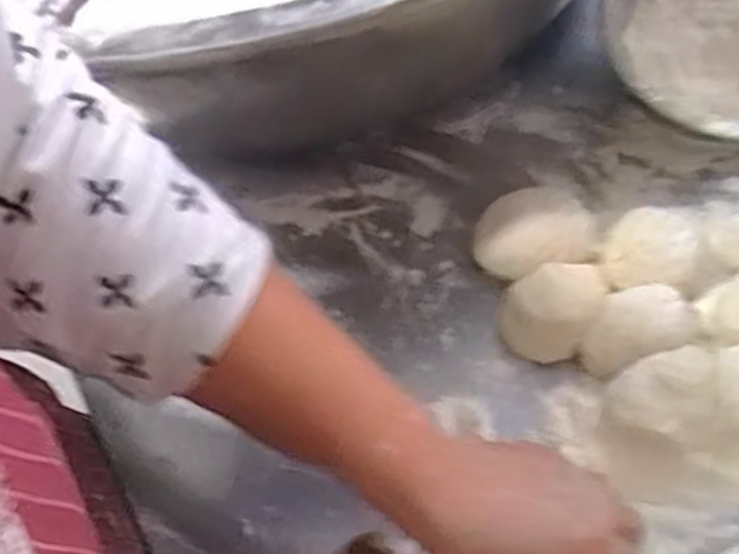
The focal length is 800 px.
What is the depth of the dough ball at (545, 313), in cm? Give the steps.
Edge pixels: (498, 307), (601, 307)
Real span ≈ 5.8 cm
Apparent span = 601 − 498 = 103 px
Distance = focal length × real span / apparent span = 800 × 5.8 / 103 = 45.0 cm
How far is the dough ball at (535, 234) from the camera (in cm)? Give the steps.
Edge pixels: (472, 234), (599, 234)
Real span ≈ 7.4 cm
Apparent span = 599 − 472 = 127 px
Distance = focal length × real span / apparent span = 800 × 7.4 / 127 = 46.6 cm
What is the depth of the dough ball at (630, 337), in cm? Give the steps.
Edge pixels: (578, 361), (692, 307)
Real span ≈ 6.9 cm
Apparent span = √((692 − 578)² + (361 − 307)²) = 126 px
Distance = focal length × real span / apparent span = 800 × 6.9 / 126 = 43.8 cm
